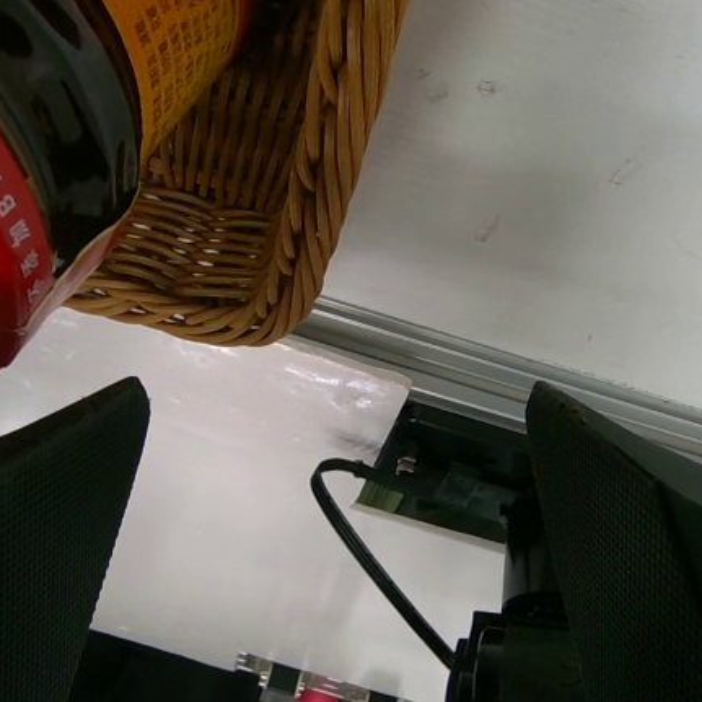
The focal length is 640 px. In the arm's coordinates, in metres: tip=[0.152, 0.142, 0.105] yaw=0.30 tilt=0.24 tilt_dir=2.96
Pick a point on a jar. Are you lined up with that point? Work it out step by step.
Jar: at (23, 59)
Going straight down, the gripper lands at: (406, 174)
Gap right in the image ≈ -0.026 m
Gap up in the image ≈ 0.088 m
Image right, in the arm's axes = (cos(yaw), sin(yaw)) = (cos(0.30), sin(0.30)) = (0.955, 0.296)
Image up, in the arm's axes = (-sin(yaw), cos(yaw)) = (-0.296, 0.955)
Move = gap right × image right + gap up × image up = -0.026 × (0.955, 0.296) + 0.088 × (-0.296, 0.955) = (-0.051, 0.076) m
New position = tip + move = (0.152, 0.142) + (-0.051, 0.076) = (0.101, 0.218) m
Length of the move = √((-0.051)² + 0.076²) = 0.092 m
Lined up (within 0.02 m)? 0.092 ≥ 0.02, so no
